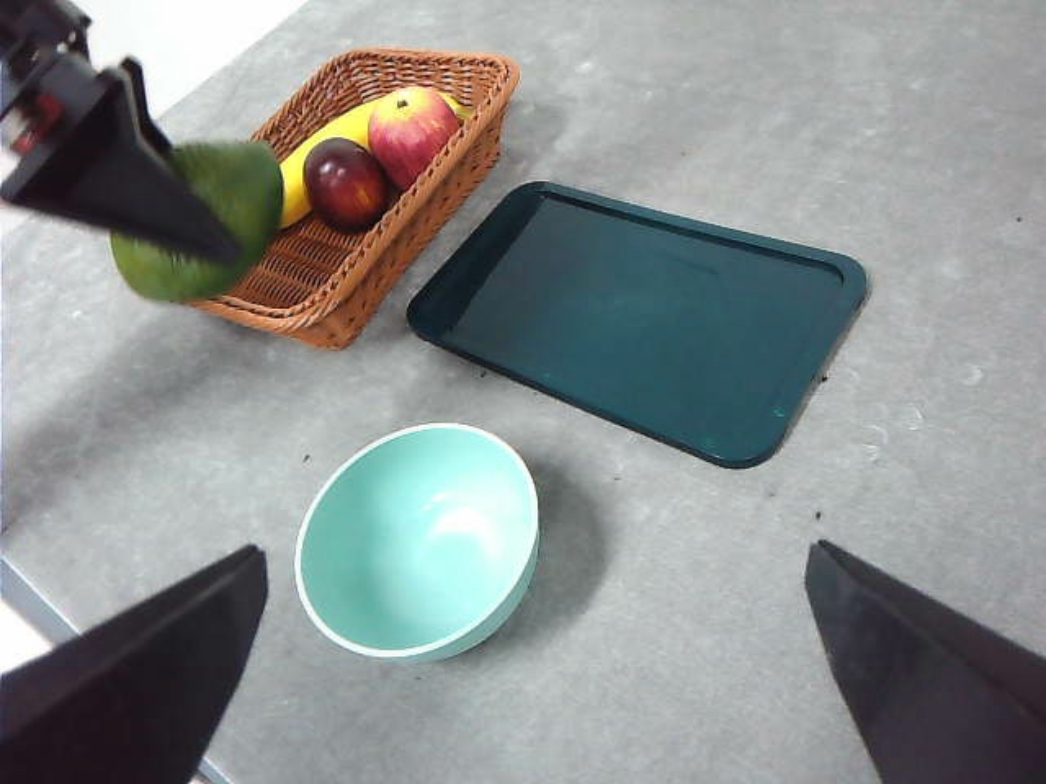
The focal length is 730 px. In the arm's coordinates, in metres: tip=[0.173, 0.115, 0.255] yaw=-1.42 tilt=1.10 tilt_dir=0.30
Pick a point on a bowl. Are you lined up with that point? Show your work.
Bowl: at (420, 539)
Going straight down, the gripper lands: below the picture
Offset right in the picture ≈ -0.126 m
Offset up in the picture ≈ 0.143 m
Picture right, in the arm's axes = (cos(yaw), sin(yaw)) = (cos(-1.42), sin(-1.42)) = (0.150, -0.989)
Picture up, in the arm's axes = (-sin(yaw), cos(yaw)) = (0.989, 0.150)
Move = offset right · picture right + offset up · picture up = -0.126 · (0.150, -0.989) + 0.143 · (0.989, 0.150) = (0.123, 0.146) m
Goal = tip + move = (0.173, 0.115) + (0.123, 0.146) = (0.296, 0.261) m
Distance to move = √(0.123² + 0.146²) = 0.191 m
Lined up (within 0.02 m)? 0.191 ≥ 0.02, so no
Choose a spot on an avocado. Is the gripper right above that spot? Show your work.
Avocado: at (245, 182)
Going straight down, the gripper lands: below the picture
Offset right in the picture ≈ -0.152 m
Offset up in the picture ≈ 0.234 m
Picture right, in the arm's axes = (cos(yaw), sin(yaw)) = (cos(-1.42), sin(-1.42)) = (0.150, -0.989)
Picture up, in the arm's axes = (-sin(yaw), cos(yaw)) = (0.989, 0.150)
Move = offset right · picture right + offset up · picture up = -0.152 · (0.150, -0.989) + 0.234 · (0.989, 0.150) = (0.209, 0.185) m
Goal = tip + move = (0.173, 0.115) + (0.209, 0.185) = (0.382, 0.300) m
Distance to move = √(0.209² + 0.185²) = 0.279 m
Lined up (within 0.02 m)? 0.279 ≥ 0.02, so no
